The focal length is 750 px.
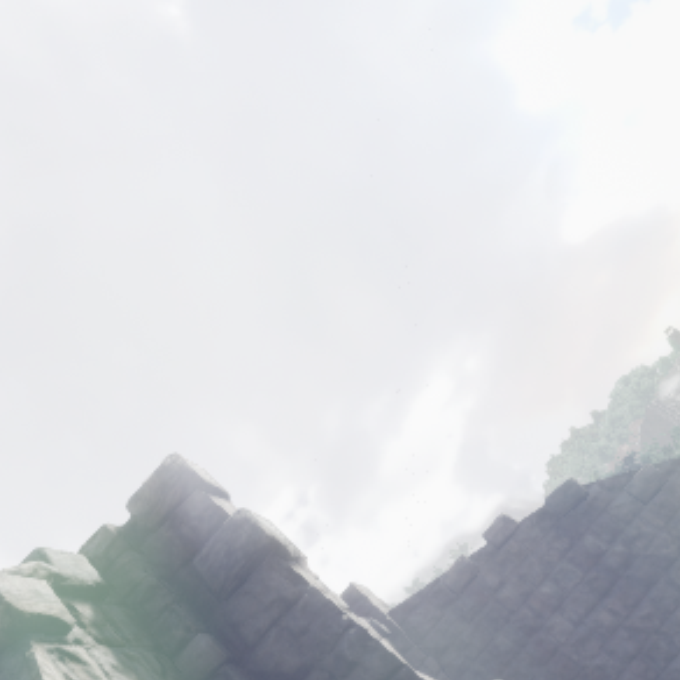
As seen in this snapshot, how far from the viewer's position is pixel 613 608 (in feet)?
44.4

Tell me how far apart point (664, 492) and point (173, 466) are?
10.7 m

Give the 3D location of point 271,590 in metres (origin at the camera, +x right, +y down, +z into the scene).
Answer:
(-0.59, 2.08, 6.04)

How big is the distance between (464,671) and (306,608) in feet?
30.3

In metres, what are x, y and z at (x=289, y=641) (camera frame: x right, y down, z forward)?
(-0.42, 2.43, 5.83)

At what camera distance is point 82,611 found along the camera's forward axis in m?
5.23

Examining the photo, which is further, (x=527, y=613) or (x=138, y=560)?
(x=527, y=613)

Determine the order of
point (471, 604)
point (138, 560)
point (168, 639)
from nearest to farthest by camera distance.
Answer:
point (168, 639) < point (138, 560) < point (471, 604)

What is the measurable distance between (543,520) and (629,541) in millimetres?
1526

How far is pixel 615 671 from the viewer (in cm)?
1314

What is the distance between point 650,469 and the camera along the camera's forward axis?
14277mm

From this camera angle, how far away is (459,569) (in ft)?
47.6

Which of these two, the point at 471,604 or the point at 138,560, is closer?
the point at 138,560

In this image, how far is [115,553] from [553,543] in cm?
1017

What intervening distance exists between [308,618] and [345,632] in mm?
327

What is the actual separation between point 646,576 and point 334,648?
9.80 metres

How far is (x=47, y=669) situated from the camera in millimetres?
4186

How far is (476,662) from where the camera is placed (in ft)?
45.3

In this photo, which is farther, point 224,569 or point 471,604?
point 471,604

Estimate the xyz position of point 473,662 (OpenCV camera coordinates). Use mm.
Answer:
(2439, 6052, 13814)

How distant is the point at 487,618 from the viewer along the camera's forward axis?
1405 centimetres

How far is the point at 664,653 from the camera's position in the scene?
42.9 ft

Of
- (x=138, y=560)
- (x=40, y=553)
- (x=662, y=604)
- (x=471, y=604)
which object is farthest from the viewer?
(x=471, y=604)
